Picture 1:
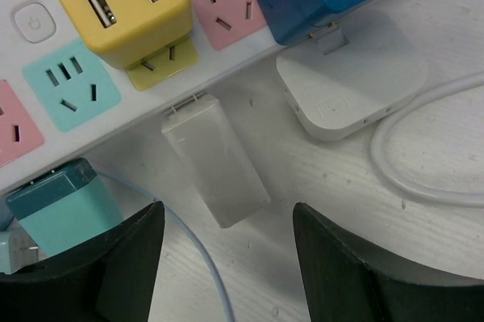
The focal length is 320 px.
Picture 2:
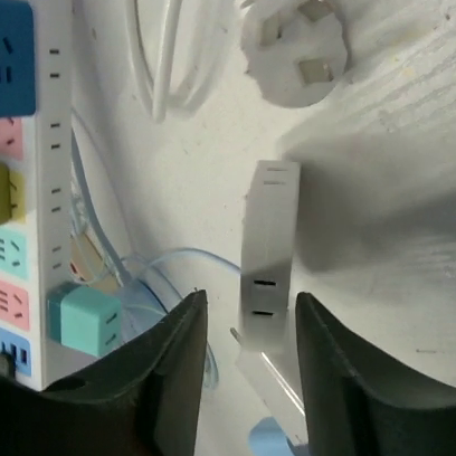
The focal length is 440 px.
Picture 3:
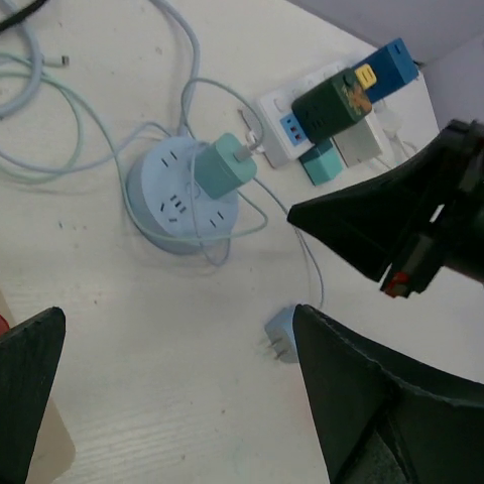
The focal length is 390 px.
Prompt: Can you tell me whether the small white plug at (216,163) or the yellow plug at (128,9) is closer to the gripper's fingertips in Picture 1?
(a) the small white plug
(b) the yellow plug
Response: (a) the small white plug

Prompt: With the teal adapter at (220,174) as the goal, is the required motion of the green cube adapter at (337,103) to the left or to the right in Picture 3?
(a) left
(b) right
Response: (a) left

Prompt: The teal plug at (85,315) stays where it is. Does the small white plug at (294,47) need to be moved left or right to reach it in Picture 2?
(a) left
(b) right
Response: (a) left

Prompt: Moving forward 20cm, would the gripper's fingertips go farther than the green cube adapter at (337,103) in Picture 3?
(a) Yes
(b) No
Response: (b) No

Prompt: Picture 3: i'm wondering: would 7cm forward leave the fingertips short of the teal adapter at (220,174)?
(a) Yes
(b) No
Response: (a) Yes

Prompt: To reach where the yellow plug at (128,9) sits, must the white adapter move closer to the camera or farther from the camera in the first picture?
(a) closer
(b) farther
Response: (a) closer

